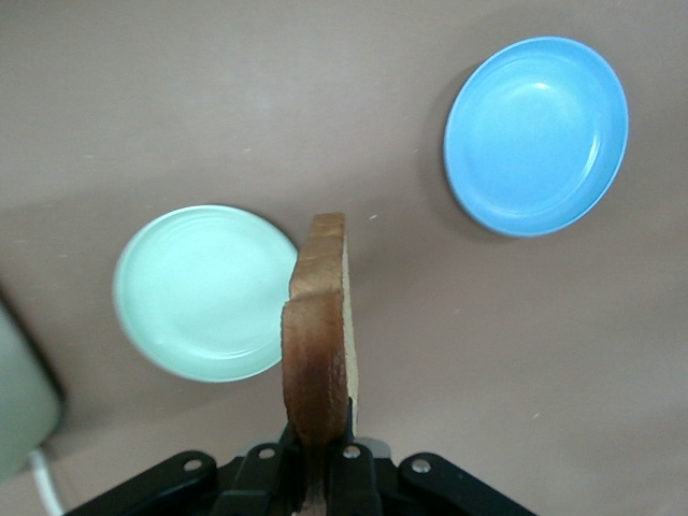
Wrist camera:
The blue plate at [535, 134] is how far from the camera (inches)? 17.5 inches
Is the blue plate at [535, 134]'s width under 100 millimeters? no
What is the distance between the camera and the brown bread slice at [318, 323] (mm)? 123 millimeters
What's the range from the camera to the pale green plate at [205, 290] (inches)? 17.9 inches
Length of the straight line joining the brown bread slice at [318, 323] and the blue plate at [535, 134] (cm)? 41.4 centimeters
